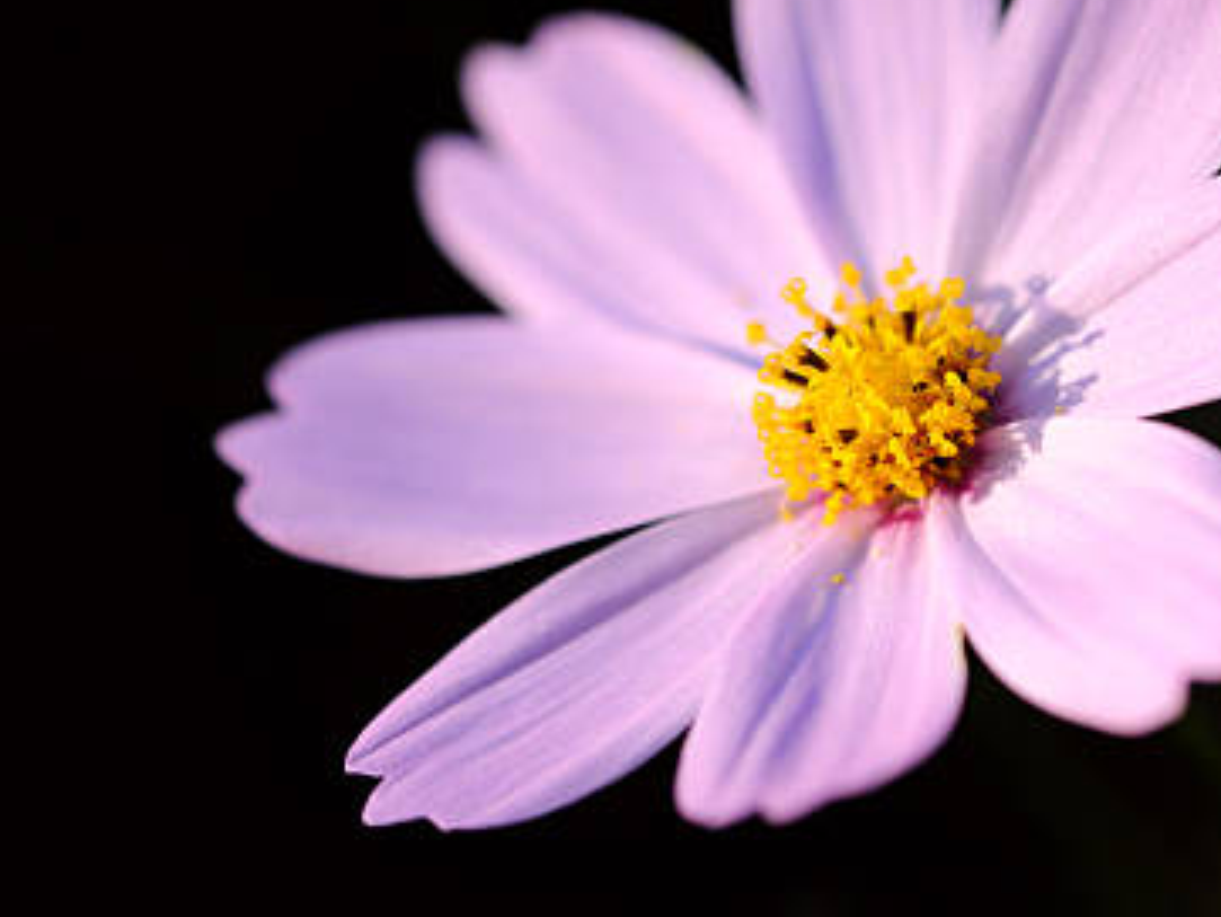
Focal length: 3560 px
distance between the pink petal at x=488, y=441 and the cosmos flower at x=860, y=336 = 0.022 metres
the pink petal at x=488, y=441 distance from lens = 0.198 metres
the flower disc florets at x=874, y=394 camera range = 0.191 metres
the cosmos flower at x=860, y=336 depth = 0.198 metres
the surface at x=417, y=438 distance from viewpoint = 0.197 metres
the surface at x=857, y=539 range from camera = 0.191 metres
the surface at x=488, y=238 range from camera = 0.207 metres
